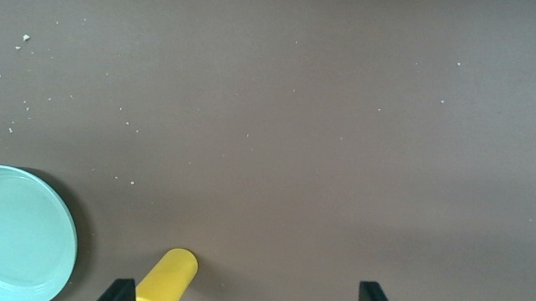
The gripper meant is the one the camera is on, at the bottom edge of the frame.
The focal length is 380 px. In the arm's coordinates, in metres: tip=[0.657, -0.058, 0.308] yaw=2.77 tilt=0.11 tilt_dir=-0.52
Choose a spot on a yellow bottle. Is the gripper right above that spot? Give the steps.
Yellow bottle: pixel (162, 286)
Spot straight below the gripper: (291, 175)
Offset right in the picture ≈ -0.134 m
Offset up in the picture ≈ -0.107 m
Picture right, in the arm's axes = (cos(yaw), sin(yaw)) = (cos(2.77), sin(2.77)) = (-0.932, 0.363)
Picture up, in the arm's axes = (-sin(yaw), cos(yaw)) = (-0.363, -0.932)
Move = offset right × picture right + offset up × picture up = -0.134 × (-0.932, 0.363) + (-0.107) × (-0.363, -0.932) = (0.164, 0.051) m
Target = tip + move = (0.657, -0.058) + (0.164, 0.051) = (0.821, -0.007) m
Length of the move = √(0.164² + 0.051²) = 0.172 m
Lined up (within 0.02 m)? 0.172 ≥ 0.02, so no
